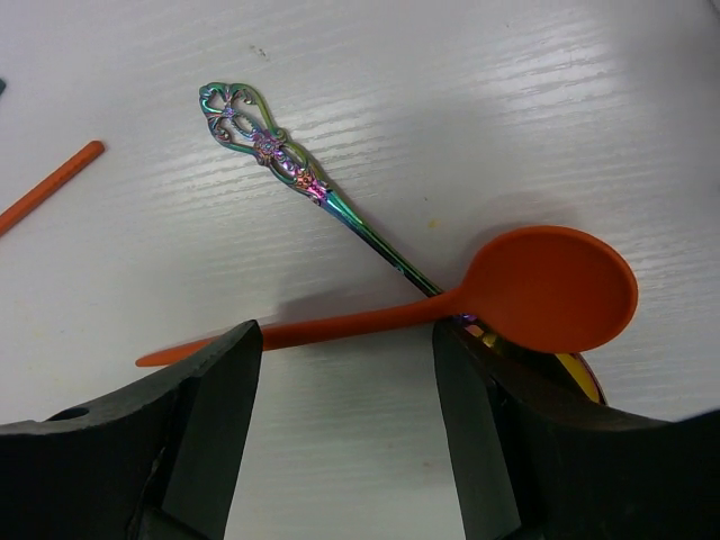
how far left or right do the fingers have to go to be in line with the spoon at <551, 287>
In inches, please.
right 2in
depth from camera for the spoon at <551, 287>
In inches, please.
5in
